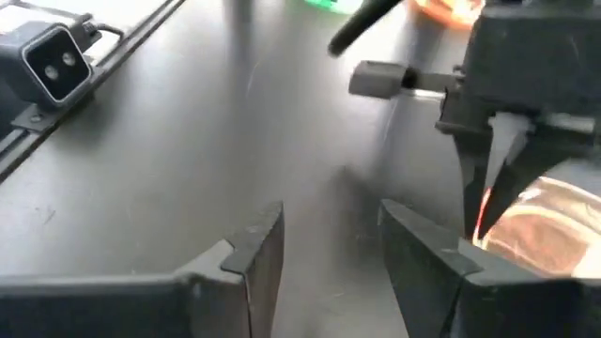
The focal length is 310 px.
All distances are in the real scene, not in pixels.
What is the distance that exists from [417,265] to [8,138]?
0.293 m

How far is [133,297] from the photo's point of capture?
1.38 inches

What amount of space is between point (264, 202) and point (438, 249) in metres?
0.155

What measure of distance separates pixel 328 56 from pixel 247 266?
0.307m

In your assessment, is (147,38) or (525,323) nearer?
(525,323)

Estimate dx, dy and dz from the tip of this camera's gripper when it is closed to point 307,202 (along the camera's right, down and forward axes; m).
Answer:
(-0.007, 0.004, 0.108)

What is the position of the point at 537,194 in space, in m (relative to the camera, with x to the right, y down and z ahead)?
(0.138, 0.014, 0.178)

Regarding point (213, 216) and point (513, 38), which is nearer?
point (513, 38)

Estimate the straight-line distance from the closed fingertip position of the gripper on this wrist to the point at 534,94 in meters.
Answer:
0.092

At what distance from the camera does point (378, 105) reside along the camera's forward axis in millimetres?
290

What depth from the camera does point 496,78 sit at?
0.399 ft

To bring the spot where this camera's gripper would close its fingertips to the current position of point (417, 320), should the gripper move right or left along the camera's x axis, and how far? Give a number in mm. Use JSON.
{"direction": "right", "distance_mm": 19}

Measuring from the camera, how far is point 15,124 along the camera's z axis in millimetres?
232

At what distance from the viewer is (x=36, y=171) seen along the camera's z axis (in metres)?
0.212

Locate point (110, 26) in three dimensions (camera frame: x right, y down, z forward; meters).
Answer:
(-0.189, -0.141, 0.297)

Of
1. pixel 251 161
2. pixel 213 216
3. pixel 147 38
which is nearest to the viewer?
pixel 213 216

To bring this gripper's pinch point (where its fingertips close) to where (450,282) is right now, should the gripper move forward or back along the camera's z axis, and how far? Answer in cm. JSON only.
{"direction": "back", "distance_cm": 4.5}

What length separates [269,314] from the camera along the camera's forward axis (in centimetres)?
8.6

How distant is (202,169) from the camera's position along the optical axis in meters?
0.226

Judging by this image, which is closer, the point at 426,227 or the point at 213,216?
the point at 426,227

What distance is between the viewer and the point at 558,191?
17.2 cm

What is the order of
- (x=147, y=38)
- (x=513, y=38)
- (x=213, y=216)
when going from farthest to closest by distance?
1. (x=147, y=38)
2. (x=213, y=216)
3. (x=513, y=38)

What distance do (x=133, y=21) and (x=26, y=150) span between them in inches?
7.61

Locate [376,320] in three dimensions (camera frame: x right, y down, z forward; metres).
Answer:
(0.042, 0.086, 0.174)

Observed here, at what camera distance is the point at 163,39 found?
0.323 metres

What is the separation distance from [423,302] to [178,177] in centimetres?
18.9

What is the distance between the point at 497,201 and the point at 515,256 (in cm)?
4.0
